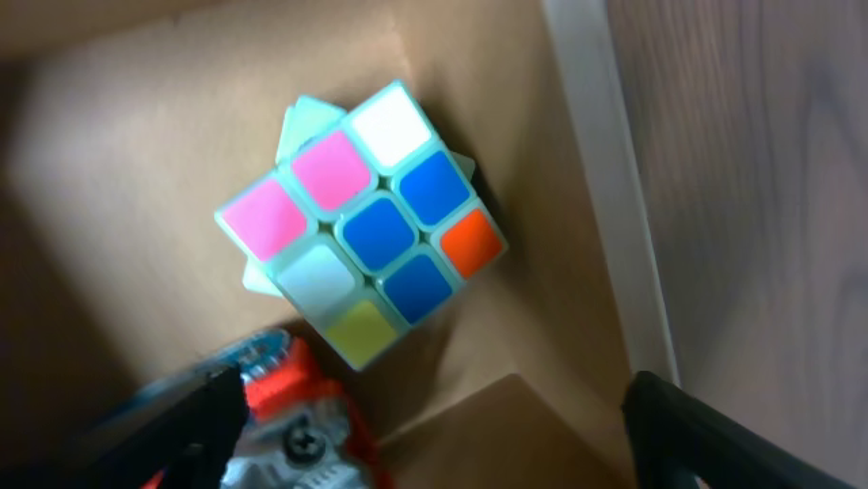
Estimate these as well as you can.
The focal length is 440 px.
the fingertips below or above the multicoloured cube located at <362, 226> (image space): below
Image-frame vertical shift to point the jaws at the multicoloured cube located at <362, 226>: up
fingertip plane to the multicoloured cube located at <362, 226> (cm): 3.4
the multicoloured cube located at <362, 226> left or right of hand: left
